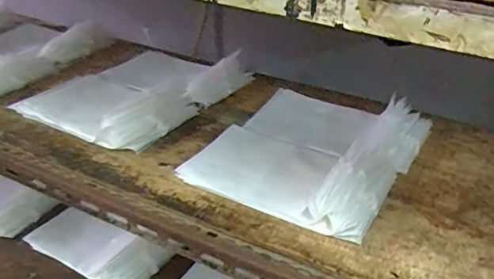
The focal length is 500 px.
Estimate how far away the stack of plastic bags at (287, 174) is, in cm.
77.8
